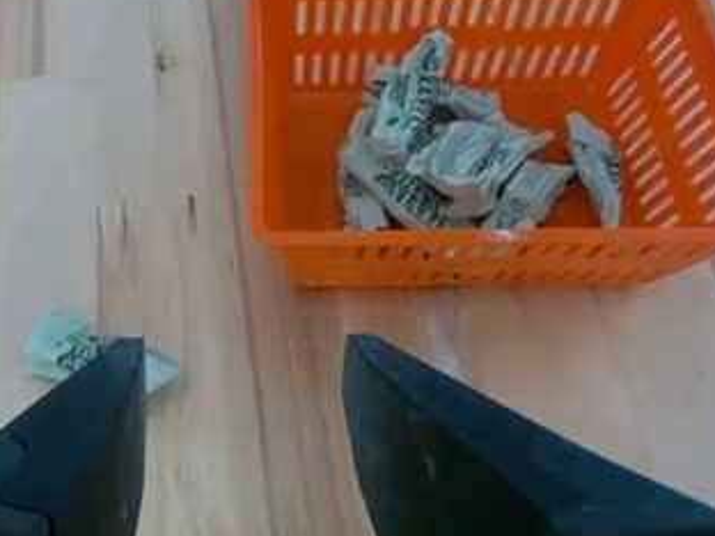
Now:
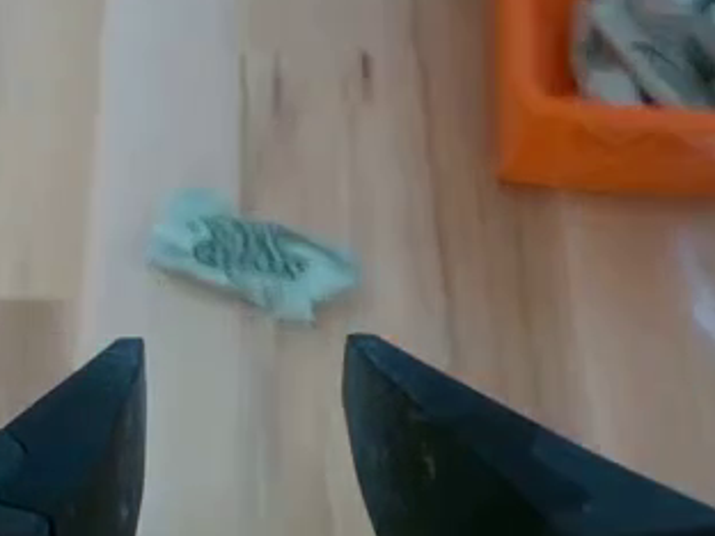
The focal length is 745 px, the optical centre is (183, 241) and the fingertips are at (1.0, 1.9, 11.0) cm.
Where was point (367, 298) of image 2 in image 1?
[194, 386]
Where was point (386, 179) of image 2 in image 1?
[207, 293]
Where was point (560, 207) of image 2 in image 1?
[340, 303]
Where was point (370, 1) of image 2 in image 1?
[194, 156]
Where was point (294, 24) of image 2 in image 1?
[137, 179]
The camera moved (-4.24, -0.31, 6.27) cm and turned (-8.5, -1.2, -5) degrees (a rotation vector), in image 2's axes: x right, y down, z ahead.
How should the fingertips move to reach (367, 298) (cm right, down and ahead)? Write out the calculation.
In image 1: (194, 386)
Lens distortion: small
With the camera's turn undone = (194, 386) rotated by (8.5, 1.2, 5) degrees = (202, 275)
Parallax in x = 202 - 367 = -165 px
Pixels from centre = 202 - 183 = 19 px
Depth = (focal length · move right - pixels from centre · move ahead) / parallax = (745 · (-4.24) - 19 · 6.27) / (-165) = (-3158.8 - 119.13) / (-165) = -3277.93 / (-165) = 19.9 cm
Right of the camera = (x - centre x) · depth / focal length = (367 - 183) · 19.9 / 745 = 4.9 cm
Down from the camera = (y - centre y) · depth / focal length = (298 - 241) · 19.9 / 745 = 1.5 cm
Offset = (right, down, depth) - fingertips = (4.9, 1.5, 19.9) - (1.0, 1.9, 11.0) = (3.9, -0.4, 8.9) cm
If I closed now, would that point be between the fingertips? no
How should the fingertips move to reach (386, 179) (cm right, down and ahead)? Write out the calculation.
In image 1: (207, 293)
Lens distortion: small
With the camera's turn undone = (207, 293) rotated by (8.5, 1.2, 5) degrees = (223, 185)
Parallax in x = 223 - 386 = -163 px
Pixels from centre = 223 - 183 = 40 px
Depth = (focal length · move right - pixels from centre · move ahead) / parallax = (745 · (-4.24) - 40 · 6.27) / (-163) = (-3158.8 - 250.8) / (-163) = -3409.6 / (-163) = 20.9 cm
Right of the camera = (x - centre x) · depth / focal length = (386 - 183) · 20.9 / 745 = 5.7 cm
Down from the camera = (y - centre y) · depth / focal length = (179 - 241) · 20.9 / 745 = -1.7 cm
Offset = (right, down, depth) - fingertips = (5.7, -1.7, 20.9) - (1.0, 1.9, 11.0) = (4.7, -3.6, 9.9) cm
If I closed now, would that point be between the fingertips? no
